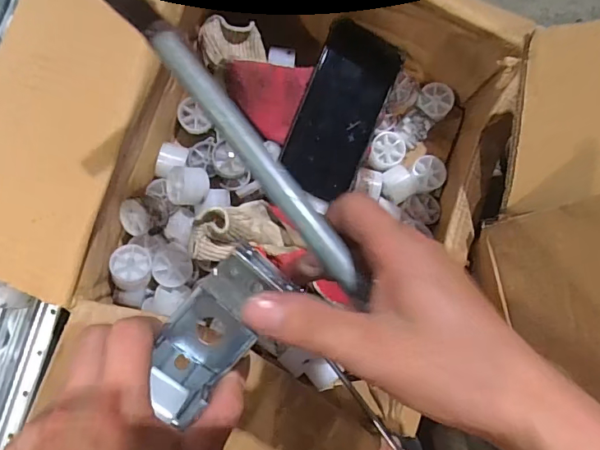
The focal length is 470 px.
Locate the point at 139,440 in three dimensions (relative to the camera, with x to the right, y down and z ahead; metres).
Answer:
(-0.073, 0.098, 0.215)

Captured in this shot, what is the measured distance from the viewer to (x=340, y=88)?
450mm

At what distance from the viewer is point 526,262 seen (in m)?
0.333

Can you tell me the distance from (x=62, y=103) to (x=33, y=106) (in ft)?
0.079

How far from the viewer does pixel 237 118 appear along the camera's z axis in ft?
0.814

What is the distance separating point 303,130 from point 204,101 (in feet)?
0.667

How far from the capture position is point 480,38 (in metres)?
0.399

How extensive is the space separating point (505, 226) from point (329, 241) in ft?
0.557

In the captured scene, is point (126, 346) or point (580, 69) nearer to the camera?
point (126, 346)

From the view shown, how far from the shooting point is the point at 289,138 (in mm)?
441

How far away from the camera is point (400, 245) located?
21.4 centimetres

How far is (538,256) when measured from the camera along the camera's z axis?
325 mm

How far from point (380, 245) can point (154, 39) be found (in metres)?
0.161

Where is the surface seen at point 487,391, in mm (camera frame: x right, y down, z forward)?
(73, 65, 184)

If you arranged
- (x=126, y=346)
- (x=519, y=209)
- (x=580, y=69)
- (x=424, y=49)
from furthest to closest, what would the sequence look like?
(x=424, y=49) → (x=519, y=209) → (x=580, y=69) → (x=126, y=346)

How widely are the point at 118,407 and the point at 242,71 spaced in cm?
30.0

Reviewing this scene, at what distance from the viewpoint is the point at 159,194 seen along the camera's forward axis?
0.447 meters

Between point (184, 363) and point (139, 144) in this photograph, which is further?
point (139, 144)

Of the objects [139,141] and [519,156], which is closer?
[519,156]

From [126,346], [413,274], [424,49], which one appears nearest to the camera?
[413,274]

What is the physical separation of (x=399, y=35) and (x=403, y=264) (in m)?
0.316

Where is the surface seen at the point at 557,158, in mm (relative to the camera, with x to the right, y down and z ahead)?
(186, -48, 340)

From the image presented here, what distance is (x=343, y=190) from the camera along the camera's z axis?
17.91 inches
